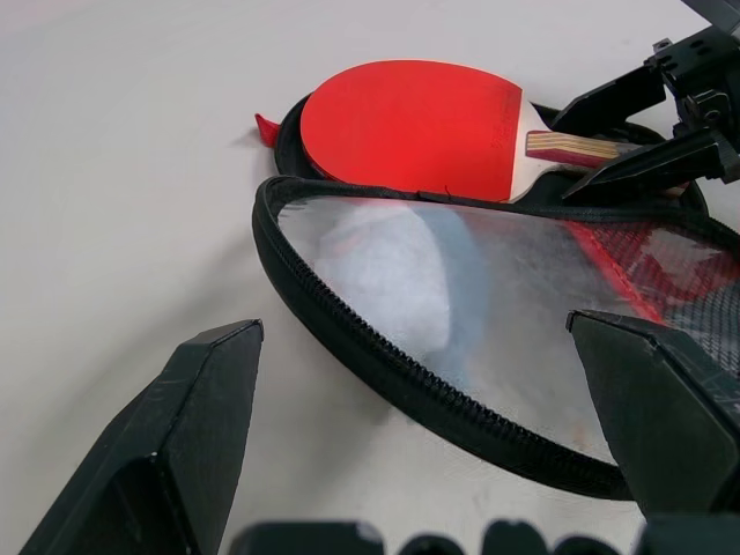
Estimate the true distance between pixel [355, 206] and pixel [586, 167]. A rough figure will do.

177 mm

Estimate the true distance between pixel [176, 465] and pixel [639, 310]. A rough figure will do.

170 mm

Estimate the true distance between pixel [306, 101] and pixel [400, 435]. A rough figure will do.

221 mm

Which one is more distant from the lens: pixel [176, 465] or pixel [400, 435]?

pixel [400, 435]

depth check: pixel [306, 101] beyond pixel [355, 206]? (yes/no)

yes

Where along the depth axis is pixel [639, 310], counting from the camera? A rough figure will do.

172 mm

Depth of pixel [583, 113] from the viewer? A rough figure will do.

290 mm

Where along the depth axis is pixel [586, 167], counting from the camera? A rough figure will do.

271 mm

